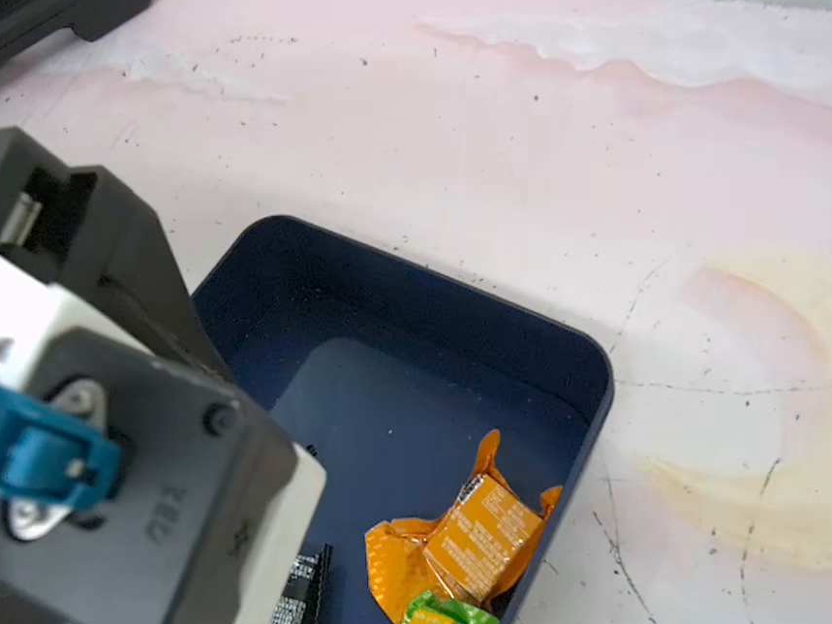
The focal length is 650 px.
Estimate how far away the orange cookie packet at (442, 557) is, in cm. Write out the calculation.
Physical size ≈ 7.1 cm
Edges: (382, 606), (517, 496)
Size in pixels = √((517 − 382)² + (606 − 496)²) = 174 px
Distance = focal length × physical size / size in pixels = 650 × 7.1 / 174 = 26.5 cm
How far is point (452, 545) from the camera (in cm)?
27.1
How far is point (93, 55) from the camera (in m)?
0.511
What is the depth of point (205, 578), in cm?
8.8
